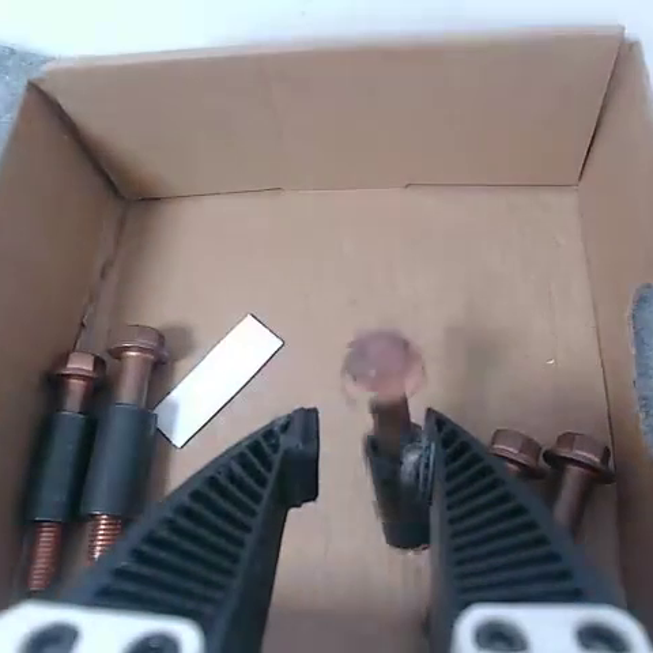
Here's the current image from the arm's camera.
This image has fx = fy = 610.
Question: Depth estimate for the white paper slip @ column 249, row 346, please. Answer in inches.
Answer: ~8.7 inches

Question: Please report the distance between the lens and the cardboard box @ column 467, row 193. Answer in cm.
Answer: ~24.2 centimeters

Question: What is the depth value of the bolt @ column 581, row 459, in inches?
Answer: ~7.1 inches

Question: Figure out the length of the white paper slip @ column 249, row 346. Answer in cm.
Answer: ~5.0 centimeters

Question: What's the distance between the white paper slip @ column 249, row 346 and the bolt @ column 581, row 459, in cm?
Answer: ~11.7 centimeters

